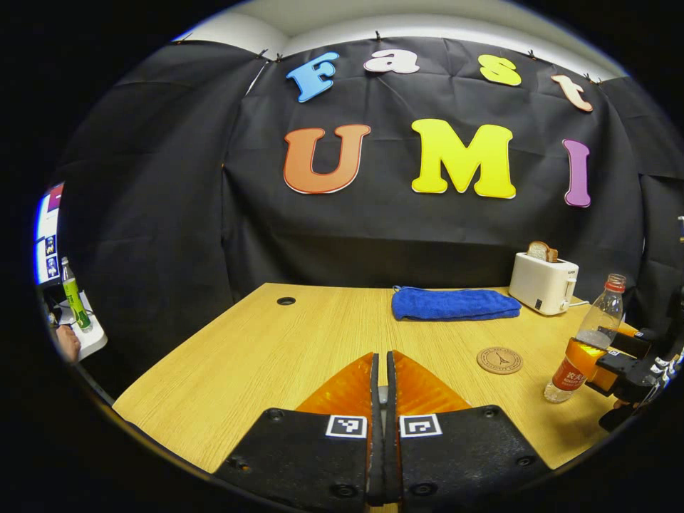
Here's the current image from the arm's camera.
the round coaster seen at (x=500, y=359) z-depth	28.6 centimetres
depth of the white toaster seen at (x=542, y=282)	41.2 centimetres
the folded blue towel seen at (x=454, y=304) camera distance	49.9 centimetres
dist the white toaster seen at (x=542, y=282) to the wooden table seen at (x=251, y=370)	68.4 centimetres
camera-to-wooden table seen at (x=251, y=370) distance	30.8 centimetres
